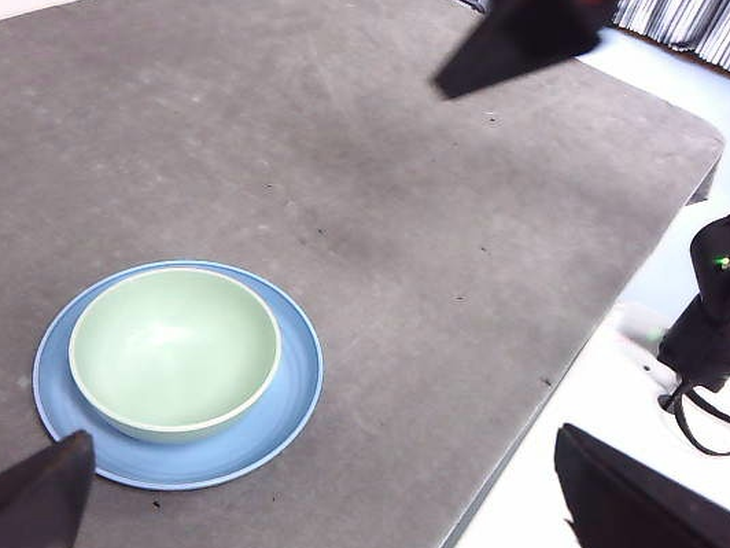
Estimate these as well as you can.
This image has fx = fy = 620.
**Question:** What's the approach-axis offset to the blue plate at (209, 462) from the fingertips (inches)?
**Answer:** around 9.8 in

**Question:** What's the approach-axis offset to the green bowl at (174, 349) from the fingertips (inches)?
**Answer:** around 13.0 in

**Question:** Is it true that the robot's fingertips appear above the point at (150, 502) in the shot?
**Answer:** yes

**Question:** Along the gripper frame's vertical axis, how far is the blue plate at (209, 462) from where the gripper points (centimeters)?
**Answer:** 18.2 cm down

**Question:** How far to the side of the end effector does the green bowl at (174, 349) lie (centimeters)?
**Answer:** 11.9 cm to the left

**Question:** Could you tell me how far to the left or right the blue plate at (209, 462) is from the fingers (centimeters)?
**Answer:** 8.1 cm to the left

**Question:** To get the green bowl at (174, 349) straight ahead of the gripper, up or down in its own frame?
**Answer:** down

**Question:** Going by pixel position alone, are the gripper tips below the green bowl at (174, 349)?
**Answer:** yes

